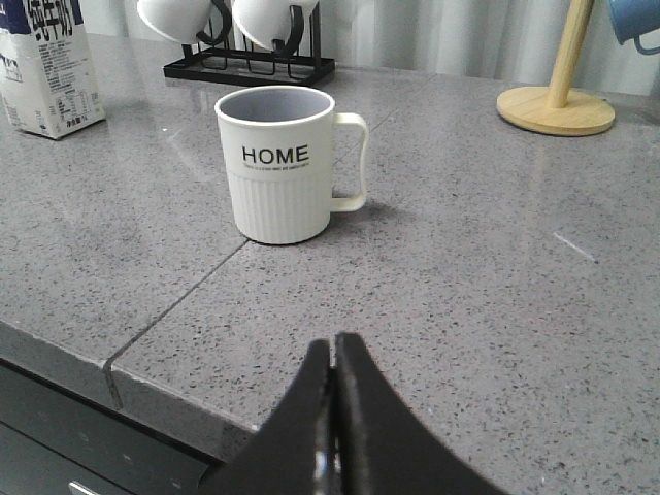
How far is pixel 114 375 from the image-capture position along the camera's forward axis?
11.20 inches

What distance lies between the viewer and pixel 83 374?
0.297 m

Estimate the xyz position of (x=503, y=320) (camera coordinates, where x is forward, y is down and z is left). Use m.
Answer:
(0.311, 0.052, -0.108)

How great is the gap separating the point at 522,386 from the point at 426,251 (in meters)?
0.126

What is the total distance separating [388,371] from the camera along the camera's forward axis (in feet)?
0.912

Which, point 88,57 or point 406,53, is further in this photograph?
point 406,53

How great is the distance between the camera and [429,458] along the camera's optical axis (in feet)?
0.223

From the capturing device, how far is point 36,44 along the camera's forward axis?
1.626 feet

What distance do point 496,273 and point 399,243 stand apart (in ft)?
0.236

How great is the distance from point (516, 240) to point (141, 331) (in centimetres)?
26.9

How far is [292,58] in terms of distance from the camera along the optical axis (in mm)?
772

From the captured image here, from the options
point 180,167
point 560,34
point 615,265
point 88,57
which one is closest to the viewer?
point 615,265

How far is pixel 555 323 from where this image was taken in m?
0.309

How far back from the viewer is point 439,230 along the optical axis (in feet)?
1.297

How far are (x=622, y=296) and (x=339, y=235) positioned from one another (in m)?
0.194

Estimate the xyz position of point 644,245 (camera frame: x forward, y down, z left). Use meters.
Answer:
(0.376, 0.008, -0.233)

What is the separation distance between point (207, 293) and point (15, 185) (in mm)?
253

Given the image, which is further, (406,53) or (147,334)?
(406,53)

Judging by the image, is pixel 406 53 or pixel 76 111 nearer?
pixel 76 111

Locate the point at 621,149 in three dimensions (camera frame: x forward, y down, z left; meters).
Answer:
(0.518, -0.088, -0.297)

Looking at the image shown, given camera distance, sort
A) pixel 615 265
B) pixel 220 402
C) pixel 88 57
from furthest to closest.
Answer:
pixel 88 57 → pixel 615 265 → pixel 220 402

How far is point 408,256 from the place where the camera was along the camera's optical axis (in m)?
0.367

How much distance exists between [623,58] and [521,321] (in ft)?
1.816
